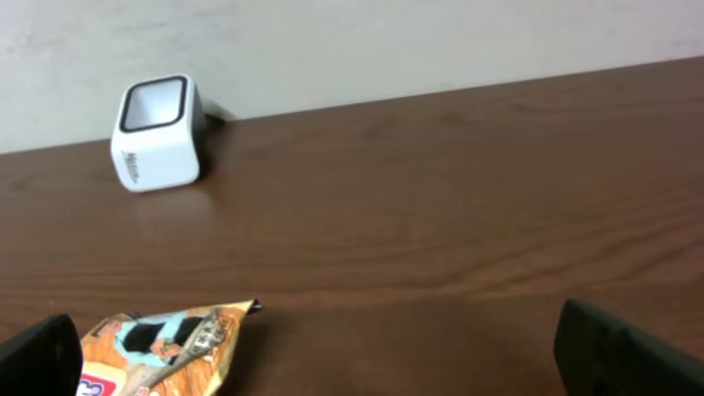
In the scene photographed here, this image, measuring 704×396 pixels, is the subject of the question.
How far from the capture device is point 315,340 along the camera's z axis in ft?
0.988

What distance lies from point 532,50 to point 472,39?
7.2cm

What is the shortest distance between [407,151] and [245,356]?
0.267m

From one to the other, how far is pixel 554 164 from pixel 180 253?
1.095 feet

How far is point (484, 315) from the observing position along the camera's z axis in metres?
0.301

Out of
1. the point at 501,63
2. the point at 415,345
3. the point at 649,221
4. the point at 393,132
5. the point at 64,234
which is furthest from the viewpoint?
the point at 501,63

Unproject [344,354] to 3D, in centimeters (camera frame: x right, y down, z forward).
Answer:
(-0.6, 9.5, 28.9)

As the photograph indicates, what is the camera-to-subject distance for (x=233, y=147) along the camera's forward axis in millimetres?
546

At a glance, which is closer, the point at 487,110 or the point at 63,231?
the point at 63,231

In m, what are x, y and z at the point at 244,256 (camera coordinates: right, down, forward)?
(-0.088, 0.047, 0.378)

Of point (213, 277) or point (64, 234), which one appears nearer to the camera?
point (213, 277)

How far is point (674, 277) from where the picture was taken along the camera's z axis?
0.307 m

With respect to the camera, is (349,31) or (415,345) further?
(349,31)

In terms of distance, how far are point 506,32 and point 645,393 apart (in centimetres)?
54.1

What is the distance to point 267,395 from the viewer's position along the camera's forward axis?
0.273 meters

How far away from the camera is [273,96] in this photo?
59.1 centimetres

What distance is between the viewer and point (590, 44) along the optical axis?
0.565m

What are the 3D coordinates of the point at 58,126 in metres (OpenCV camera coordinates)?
(-0.407, -0.098, 0.612)

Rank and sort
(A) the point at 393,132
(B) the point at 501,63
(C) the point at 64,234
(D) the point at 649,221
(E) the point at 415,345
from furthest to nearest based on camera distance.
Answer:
(B) the point at 501,63, (A) the point at 393,132, (C) the point at 64,234, (D) the point at 649,221, (E) the point at 415,345

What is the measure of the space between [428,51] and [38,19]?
47.7 centimetres

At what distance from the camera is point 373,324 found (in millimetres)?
305

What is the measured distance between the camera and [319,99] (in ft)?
1.951

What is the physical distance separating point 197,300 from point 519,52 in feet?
1.498
